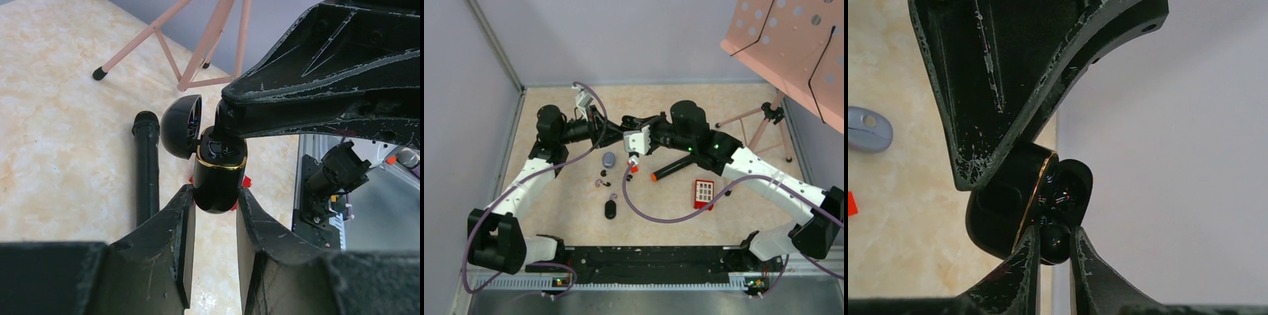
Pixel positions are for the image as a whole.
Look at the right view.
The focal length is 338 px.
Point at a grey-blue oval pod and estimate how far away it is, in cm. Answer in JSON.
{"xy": [861, 128], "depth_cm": 35.6}
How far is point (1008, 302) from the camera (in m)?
0.07
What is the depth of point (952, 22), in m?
0.13
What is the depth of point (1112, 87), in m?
0.69
